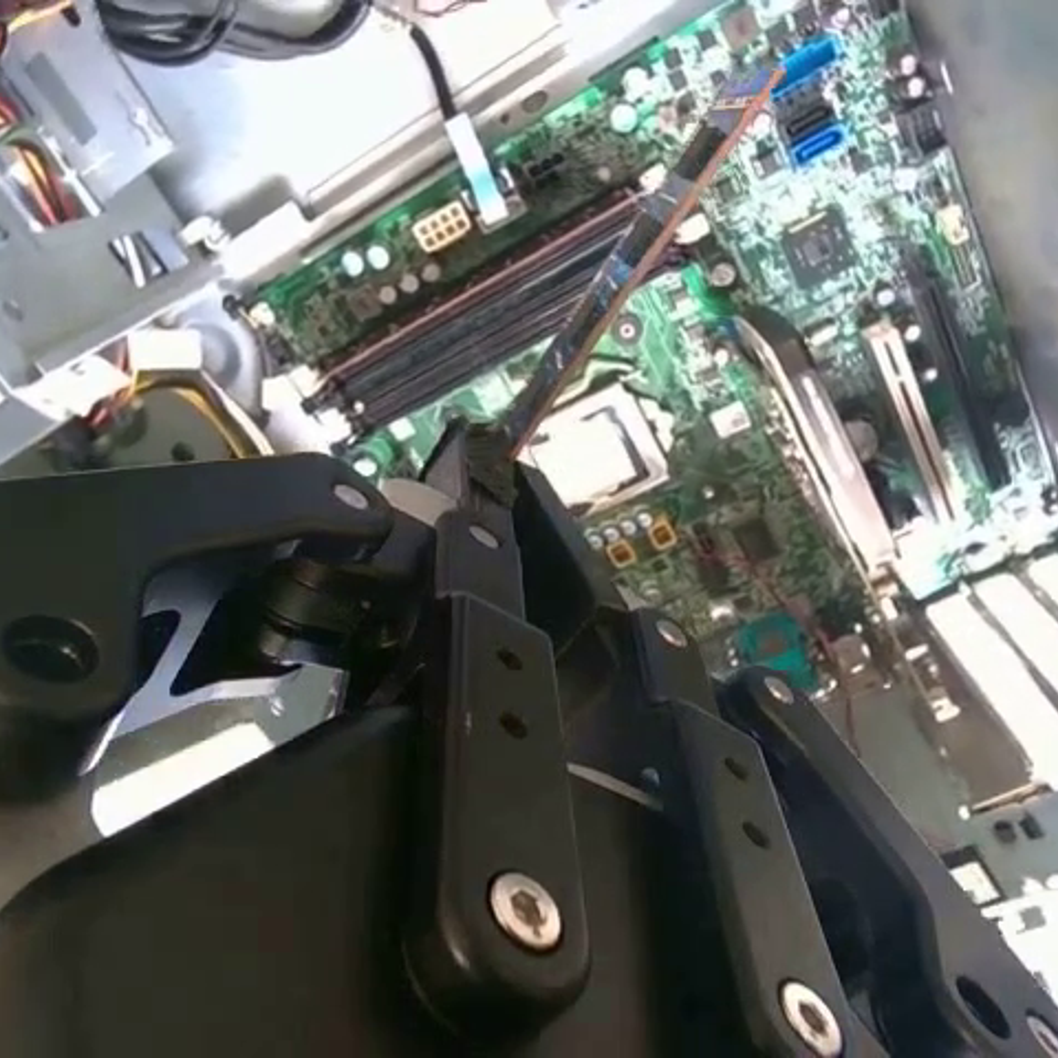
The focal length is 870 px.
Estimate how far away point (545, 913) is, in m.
0.064
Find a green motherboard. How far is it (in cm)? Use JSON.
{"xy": [834, 225], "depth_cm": 30.6}
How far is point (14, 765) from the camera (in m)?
0.064
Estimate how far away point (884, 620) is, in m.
0.294
